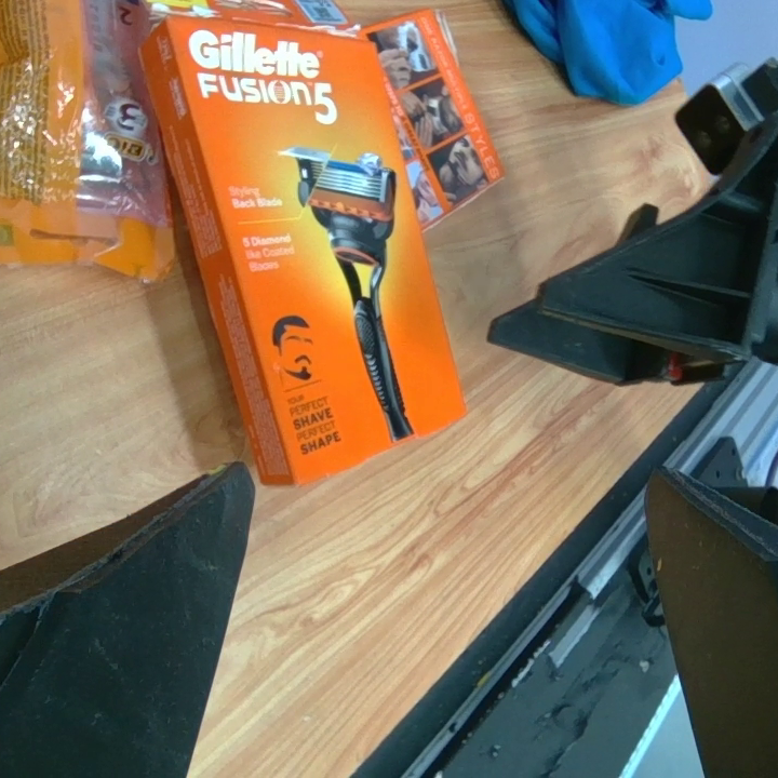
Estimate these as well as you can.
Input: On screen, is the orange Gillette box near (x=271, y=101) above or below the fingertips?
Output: above
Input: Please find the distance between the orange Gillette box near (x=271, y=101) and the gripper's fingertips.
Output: approx 0.197 m
